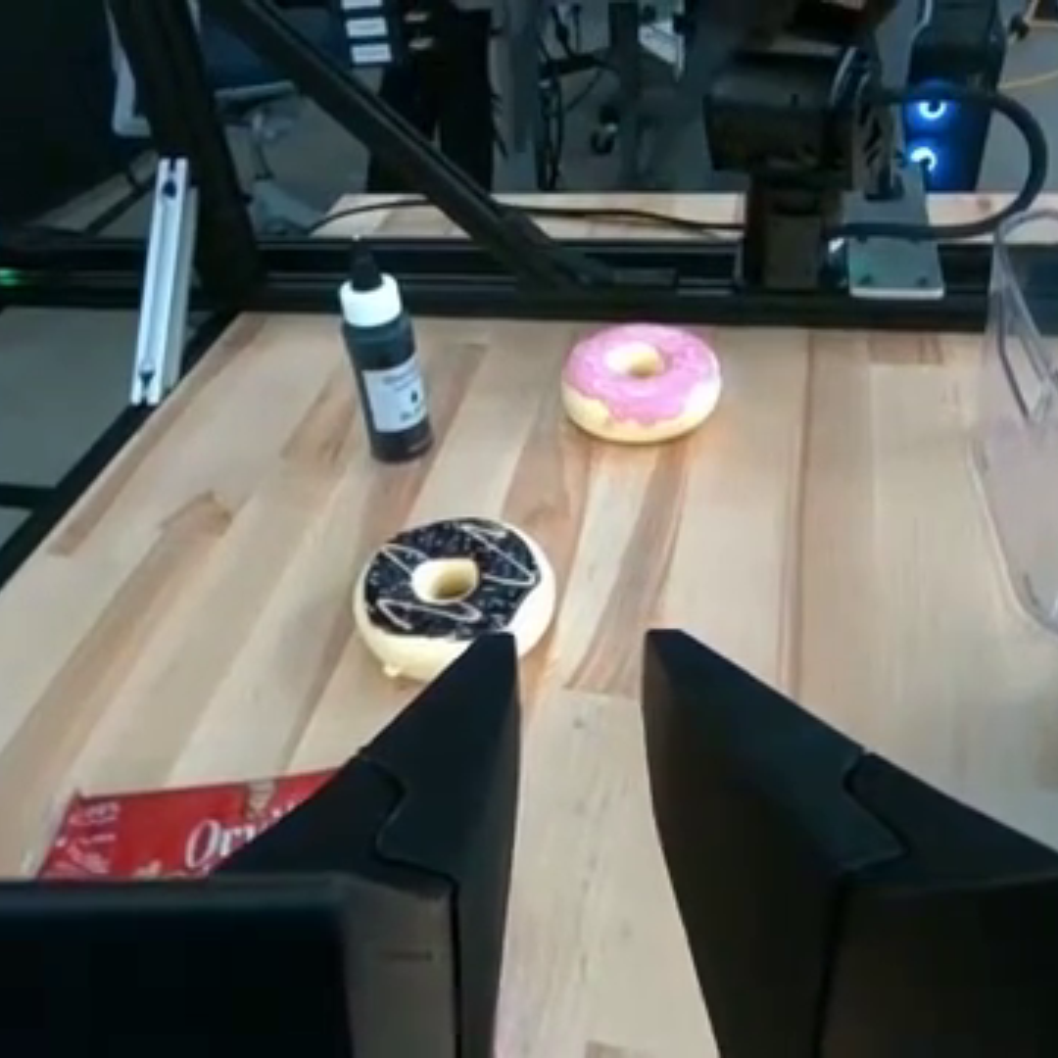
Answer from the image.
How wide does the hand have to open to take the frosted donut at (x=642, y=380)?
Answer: Around 0.080 m
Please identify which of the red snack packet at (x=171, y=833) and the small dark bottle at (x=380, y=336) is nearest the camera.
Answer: The red snack packet
